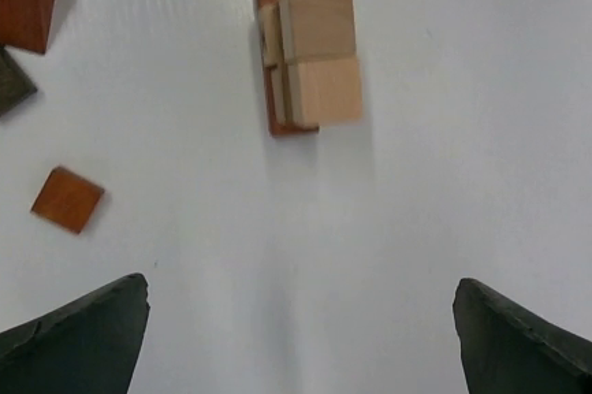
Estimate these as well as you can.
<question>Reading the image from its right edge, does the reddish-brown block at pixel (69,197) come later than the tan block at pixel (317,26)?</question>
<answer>Yes.</answer>
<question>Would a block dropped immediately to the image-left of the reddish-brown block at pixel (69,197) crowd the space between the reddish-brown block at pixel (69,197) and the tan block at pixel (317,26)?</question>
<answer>No.</answer>
